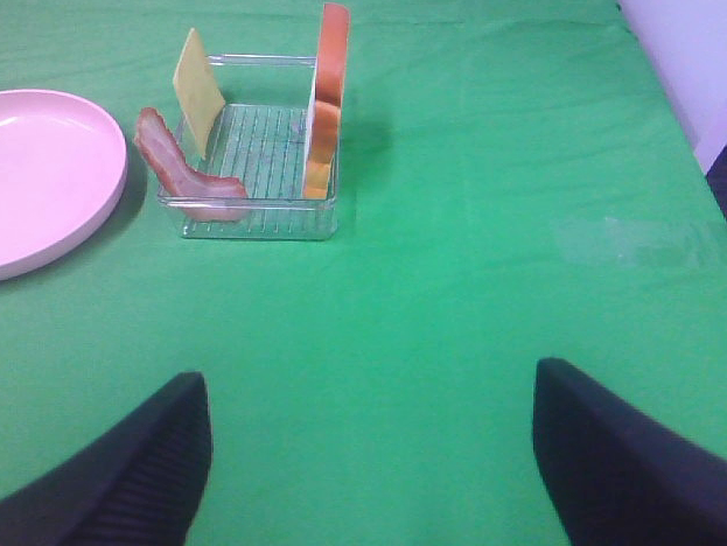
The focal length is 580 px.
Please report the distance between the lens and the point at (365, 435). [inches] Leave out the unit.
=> 14.6
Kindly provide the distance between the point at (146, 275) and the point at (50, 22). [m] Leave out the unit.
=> 0.389
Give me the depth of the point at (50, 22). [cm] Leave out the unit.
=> 64.1
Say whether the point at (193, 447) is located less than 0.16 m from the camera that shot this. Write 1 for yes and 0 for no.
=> 1
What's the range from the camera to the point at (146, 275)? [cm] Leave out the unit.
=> 43.9
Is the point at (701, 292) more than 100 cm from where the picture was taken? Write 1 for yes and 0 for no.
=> 0
